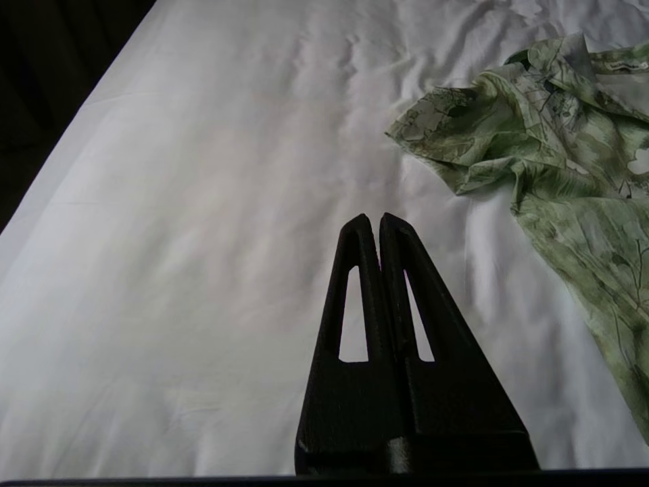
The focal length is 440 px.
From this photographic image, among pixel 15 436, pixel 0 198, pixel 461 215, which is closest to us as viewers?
pixel 15 436

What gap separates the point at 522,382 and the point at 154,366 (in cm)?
26.9

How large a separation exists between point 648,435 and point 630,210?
188 millimetres

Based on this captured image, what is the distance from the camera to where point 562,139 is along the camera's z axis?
47.9cm

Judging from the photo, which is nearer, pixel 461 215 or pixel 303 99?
pixel 461 215

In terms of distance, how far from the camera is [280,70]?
528mm

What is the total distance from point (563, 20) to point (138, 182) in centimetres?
64.6

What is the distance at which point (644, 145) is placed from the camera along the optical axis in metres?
0.473

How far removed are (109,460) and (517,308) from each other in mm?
310

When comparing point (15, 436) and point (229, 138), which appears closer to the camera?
point (15, 436)

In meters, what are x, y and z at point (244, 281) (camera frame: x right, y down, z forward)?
(-0.065, 0.031, 0.358)

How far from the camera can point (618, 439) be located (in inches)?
11.39

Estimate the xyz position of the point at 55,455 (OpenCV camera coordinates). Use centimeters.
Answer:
(-16.3, 12.9, 26.7)

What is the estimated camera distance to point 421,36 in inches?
23.52

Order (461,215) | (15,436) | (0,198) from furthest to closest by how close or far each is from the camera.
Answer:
(0,198) → (461,215) → (15,436)

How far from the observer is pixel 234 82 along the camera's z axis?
0.502 m

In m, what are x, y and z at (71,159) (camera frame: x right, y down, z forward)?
(-0.224, -0.074, 0.392)

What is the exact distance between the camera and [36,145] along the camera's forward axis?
128.3 centimetres

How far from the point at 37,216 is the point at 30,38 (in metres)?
1.081

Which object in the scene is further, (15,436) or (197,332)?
(197,332)

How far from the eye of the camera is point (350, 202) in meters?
0.405

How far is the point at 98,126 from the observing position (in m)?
0.420

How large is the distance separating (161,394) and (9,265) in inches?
6.03
